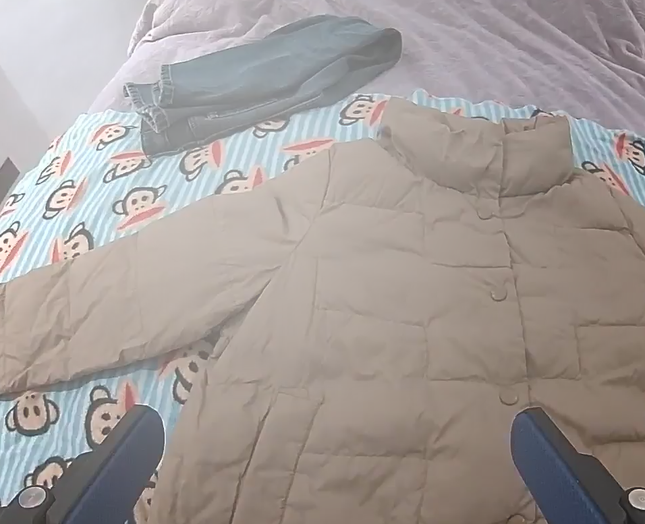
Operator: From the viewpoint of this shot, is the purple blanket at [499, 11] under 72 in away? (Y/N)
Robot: Y
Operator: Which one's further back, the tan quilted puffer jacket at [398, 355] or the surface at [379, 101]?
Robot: the surface at [379, 101]
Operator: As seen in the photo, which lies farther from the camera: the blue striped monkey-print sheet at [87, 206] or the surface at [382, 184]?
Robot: the blue striped monkey-print sheet at [87, 206]
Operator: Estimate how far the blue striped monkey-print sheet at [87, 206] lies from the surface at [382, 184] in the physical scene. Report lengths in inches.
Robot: 15.3 in
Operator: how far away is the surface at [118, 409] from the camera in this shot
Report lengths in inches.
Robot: 13.7 in
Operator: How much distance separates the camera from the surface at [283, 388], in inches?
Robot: 12.6 in
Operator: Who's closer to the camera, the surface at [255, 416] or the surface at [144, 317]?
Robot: the surface at [255, 416]
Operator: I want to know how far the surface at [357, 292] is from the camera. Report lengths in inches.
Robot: 14.3 in
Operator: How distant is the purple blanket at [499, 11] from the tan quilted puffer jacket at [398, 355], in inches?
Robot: 33.6 in
